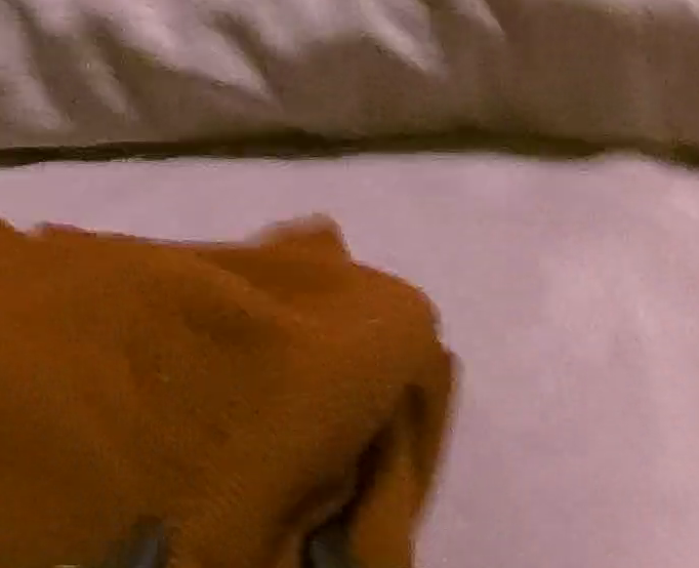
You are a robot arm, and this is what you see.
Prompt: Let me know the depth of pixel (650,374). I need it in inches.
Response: 10.1 inches

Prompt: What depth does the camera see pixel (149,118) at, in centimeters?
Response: 39.0 centimeters

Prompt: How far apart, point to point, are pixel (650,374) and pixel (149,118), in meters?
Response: 0.277 meters

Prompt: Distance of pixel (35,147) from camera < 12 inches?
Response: no

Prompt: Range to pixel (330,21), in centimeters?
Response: 37.1 centimeters

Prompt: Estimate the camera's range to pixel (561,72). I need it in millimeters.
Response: 376 millimeters

